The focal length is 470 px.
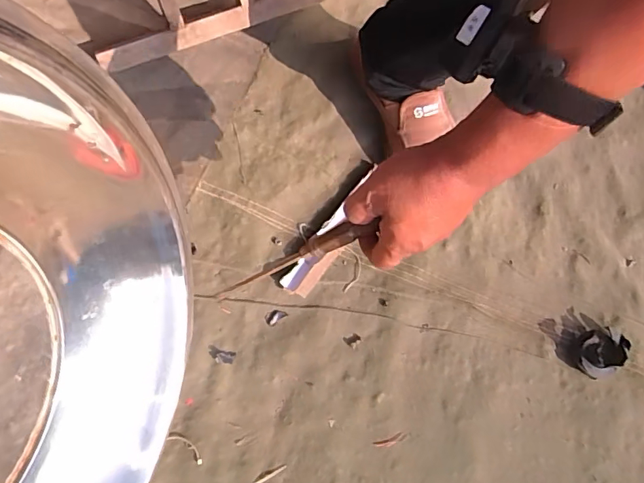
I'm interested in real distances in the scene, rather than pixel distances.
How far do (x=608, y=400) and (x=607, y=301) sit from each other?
11.8 centimetres

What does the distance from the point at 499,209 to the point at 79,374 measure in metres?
0.547

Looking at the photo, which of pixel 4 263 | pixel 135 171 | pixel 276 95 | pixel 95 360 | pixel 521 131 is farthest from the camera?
pixel 276 95

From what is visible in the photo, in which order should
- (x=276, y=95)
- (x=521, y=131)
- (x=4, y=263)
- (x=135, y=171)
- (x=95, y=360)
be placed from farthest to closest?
(x=276, y=95) > (x=4, y=263) > (x=521, y=131) > (x=95, y=360) > (x=135, y=171)

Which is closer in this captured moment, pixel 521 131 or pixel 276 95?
pixel 521 131

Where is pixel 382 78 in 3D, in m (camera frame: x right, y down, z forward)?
(0.069, -0.186, 0.536)

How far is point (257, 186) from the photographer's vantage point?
23.46 inches

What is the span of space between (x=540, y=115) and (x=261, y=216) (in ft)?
1.209

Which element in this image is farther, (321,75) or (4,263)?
(321,75)

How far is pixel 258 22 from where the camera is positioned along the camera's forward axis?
666 millimetres

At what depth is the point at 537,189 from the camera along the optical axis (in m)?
0.645

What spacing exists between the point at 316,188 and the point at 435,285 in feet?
0.637

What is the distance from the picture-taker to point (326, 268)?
0.579m

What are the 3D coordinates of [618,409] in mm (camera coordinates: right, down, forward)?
(342, 194, 556)

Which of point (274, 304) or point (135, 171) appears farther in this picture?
point (274, 304)

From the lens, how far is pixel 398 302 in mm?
575

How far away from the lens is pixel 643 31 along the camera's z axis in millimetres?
244

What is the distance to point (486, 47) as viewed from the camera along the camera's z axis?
310mm

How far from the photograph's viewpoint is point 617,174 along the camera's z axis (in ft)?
2.154

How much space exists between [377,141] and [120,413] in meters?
0.479

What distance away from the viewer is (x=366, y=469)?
514 mm

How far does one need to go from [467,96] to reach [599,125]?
1.242ft

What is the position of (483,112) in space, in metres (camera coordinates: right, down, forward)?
(0.108, -0.087, 0.317)
